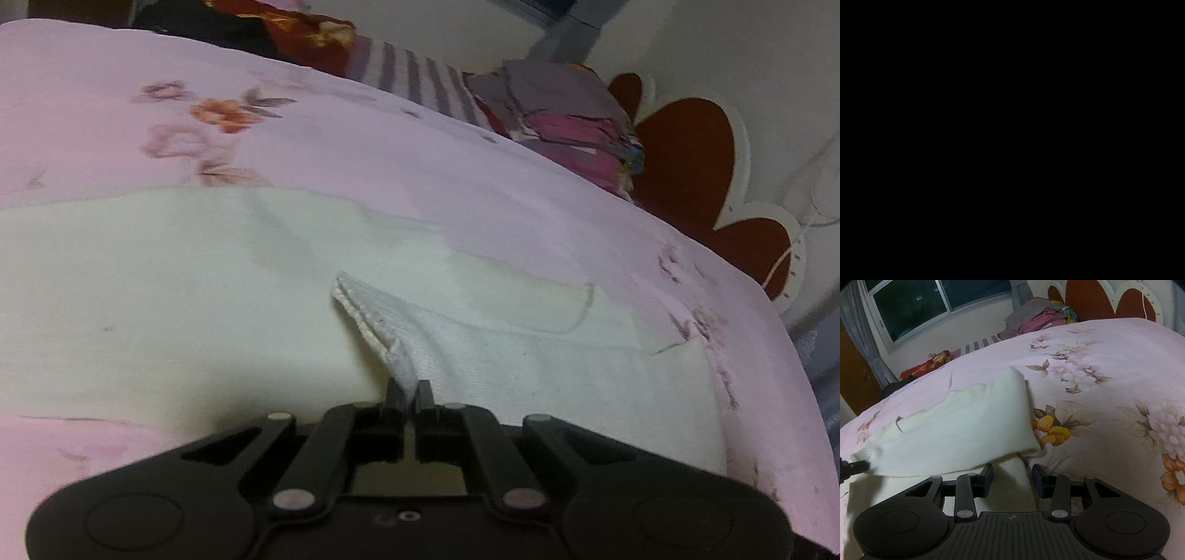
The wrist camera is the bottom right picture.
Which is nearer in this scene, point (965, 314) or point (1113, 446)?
point (1113, 446)

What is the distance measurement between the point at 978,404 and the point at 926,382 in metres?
0.255

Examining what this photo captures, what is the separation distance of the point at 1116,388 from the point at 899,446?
374 mm

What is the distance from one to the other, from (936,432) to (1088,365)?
288mm

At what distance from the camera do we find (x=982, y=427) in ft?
0.682

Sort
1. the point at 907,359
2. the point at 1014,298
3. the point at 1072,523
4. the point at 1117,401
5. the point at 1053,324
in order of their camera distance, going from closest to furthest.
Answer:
the point at 1072,523 → the point at 1117,401 → the point at 1053,324 → the point at 1014,298 → the point at 907,359

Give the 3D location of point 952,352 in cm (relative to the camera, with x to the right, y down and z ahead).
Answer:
(-66.7, -85.1, 154.0)

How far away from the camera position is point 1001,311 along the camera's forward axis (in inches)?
56.21

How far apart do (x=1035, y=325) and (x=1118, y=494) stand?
4.219 feet

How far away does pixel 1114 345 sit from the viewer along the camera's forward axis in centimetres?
28.8

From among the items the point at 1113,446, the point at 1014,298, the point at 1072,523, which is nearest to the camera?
the point at 1072,523

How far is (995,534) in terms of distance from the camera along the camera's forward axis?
46 mm

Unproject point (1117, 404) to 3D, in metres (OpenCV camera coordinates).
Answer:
(0.144, -0.034, 0.183)

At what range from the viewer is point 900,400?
37.0cm

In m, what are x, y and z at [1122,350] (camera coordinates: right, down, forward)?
(0.248, -0.178, 0.266)

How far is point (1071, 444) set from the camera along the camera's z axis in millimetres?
166

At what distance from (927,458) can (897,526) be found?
176 millimetres

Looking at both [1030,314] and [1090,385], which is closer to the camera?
[1090,385]

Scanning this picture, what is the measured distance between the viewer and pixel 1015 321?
3.990ft

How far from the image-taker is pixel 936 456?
0.198 m

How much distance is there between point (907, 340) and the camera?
4.418 feet

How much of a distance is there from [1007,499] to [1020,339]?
43.0 cm

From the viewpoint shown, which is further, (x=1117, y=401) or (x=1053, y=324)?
(x=1053, y=324)
